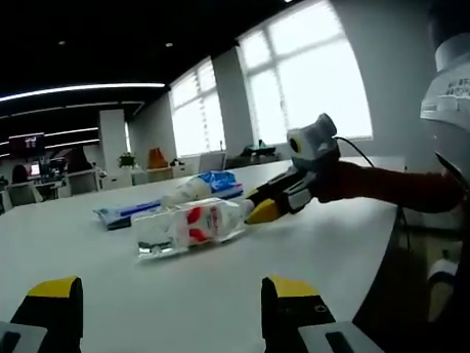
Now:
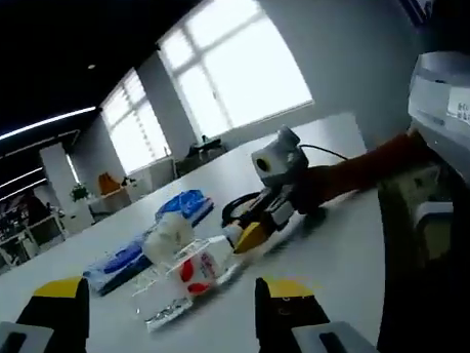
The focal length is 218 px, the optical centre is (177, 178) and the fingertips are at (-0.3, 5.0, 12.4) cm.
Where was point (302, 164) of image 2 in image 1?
[333, 156]
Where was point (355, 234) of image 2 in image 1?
[363, 238]
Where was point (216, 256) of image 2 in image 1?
[224, 213]
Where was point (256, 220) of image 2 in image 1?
[272, 197]
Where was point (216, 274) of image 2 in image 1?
[219, 230]
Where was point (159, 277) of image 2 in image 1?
[168, 211]
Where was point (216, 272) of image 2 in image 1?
[219, 228]
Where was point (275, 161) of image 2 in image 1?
[307, 146]
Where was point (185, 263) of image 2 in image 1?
[195, 209]
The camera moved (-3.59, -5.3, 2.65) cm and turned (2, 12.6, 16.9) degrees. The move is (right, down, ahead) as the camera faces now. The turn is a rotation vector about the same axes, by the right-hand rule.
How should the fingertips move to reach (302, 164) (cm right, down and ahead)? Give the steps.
In image 1: (333, 156)
Lens distortion: too large to triangulate
Depth by eye ≈ 28.4 cm
Right of the camera ≈ 18.5 cm
Down from the camera ≈ -2.1 cm
From the fingertips = (right, down, depth) − fingertips = (18.5, -2.1, 28.4) − (-0.3, 5.0, 12.4) = (18.8, -7.1, 16.0) cm
Would the fingertips close on that exact spot? no
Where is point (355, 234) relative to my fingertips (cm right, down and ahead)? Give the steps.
In image 1: (363, 238)
Lens distortion: large, but it mostly cancels out here
With the camera's turn undone = (363, 238) rotated by (-2, -12.6, -16.9) degrees = (302, 194)
Disparity in x = 302 − 355 = -53 px
Pixels from centre = 302 − 177 = 125 px
Depth = (focal length × move right − pixels from centre × move ahead) / disparity = (218 × (-3.59) − 125 × 2.65) / (-53) = (-782.62 − 331.25) / (-53) = -1113.87 / (-53) = 21.0 cm
Right of the camera ≈ 23.7 cm
Down from the camera ≈ 7.4 cm
From the fingertips = (right, down, depth) − fingertips = (23.7, 7.4, 21.0) − (-0.3, 5.0, 12.4) = (24.0, 2.4, 8.6) cm
Would the fingertips close on that exact spot? no
